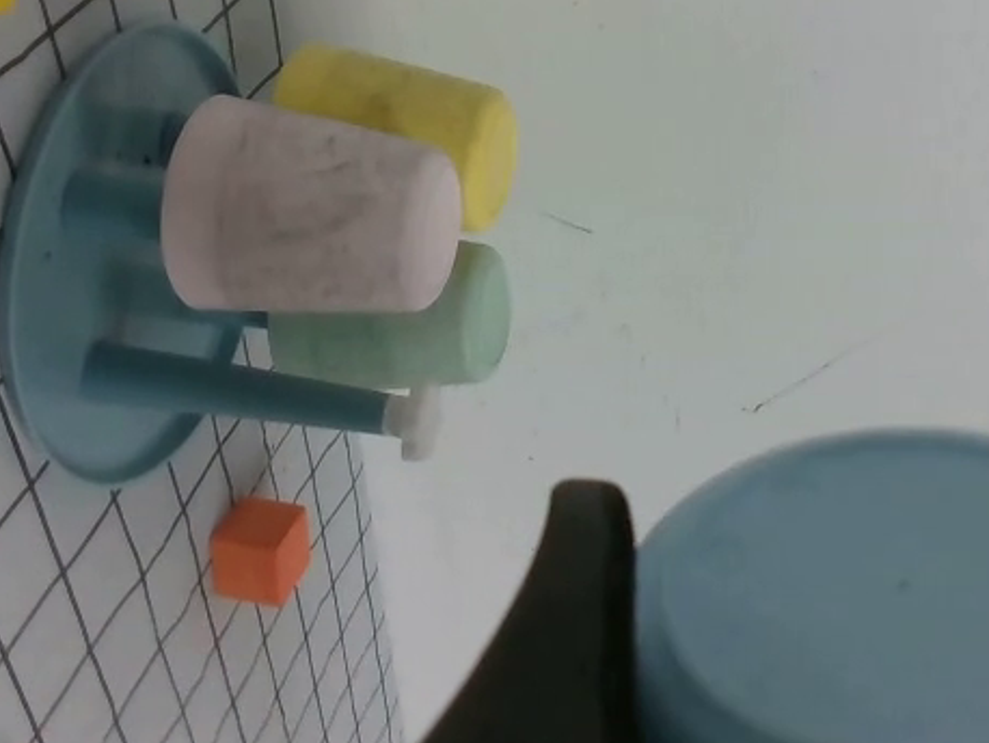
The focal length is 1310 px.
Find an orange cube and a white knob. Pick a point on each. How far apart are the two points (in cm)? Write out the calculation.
Orange cube: at (260, 549), depth ≈ 66.8 cm
White knob: at (422, 424), depth ≈ 50.6 cm
Offset across the image ≈ 12.8 cm
Depth offset = 66.8 - 50.6 = 16.2 cm
Distance = sqrt(offset across the image^2 + depth offset^2) = sqrt(12.8^2 + 16.2^2) = 20.6 cm
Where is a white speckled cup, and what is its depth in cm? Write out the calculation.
Pixel: (312, 208)
Opposite edges: (163, 197), (461, 233)
Apparent span = sqrt((461 - 163)^2 + (233 - 197)^2) = 300 px
True span ≈ 10.6 cm
Distance from the camera = focal length * true span / apparent span = 1310 * 10.6 / 300 = 46.3 cm
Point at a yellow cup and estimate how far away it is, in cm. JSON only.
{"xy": [422, 122], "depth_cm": 52.4}
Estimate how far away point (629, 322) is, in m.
0.746
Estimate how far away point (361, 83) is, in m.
0.540
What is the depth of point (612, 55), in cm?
65.4
